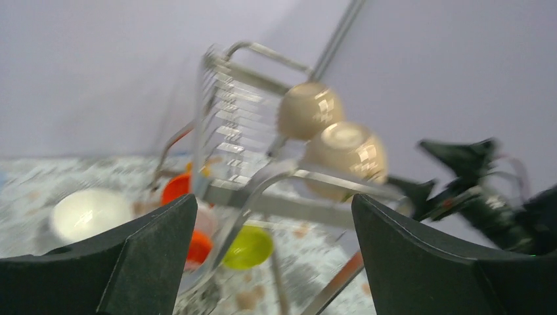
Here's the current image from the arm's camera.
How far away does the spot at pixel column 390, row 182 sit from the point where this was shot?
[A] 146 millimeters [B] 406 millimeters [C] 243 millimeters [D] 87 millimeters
[B] 406 millimeters
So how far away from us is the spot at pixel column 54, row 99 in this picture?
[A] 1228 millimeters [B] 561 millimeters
[B] 561 millimeters
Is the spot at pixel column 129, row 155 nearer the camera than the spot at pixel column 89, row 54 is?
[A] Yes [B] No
[B] No
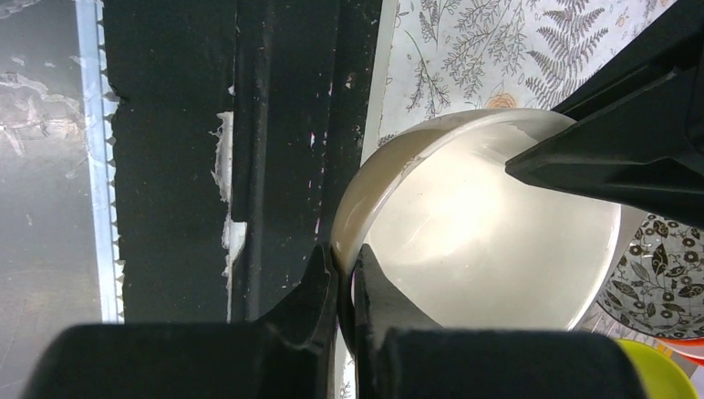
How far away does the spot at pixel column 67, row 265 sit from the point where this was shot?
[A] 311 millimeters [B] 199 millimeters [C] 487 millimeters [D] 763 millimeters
[B] 199 millimeters
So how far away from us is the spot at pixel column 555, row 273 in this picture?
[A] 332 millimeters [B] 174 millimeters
[B] 174 millimeters
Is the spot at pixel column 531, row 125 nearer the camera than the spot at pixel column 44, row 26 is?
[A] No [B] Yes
[B] Yes
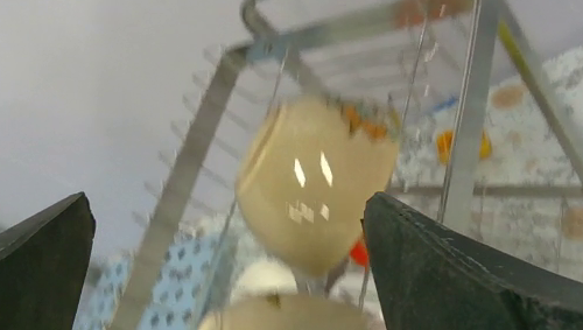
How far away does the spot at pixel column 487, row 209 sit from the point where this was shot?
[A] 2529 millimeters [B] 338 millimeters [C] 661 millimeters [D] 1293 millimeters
[C] 661 millimeters
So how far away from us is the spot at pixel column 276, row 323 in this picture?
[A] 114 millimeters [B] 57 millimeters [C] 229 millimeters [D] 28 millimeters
[C] 229 millimeters
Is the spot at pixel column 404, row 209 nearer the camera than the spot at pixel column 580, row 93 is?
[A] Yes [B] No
[A] Yes
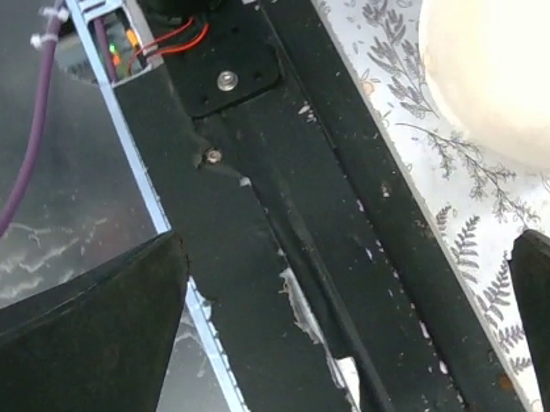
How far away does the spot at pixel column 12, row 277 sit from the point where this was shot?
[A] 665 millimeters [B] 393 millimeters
[B] 393 millimeters
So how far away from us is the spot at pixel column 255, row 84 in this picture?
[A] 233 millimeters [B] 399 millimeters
[B] 399 millimeters
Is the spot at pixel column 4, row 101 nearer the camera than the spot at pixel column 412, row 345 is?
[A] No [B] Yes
[A] No
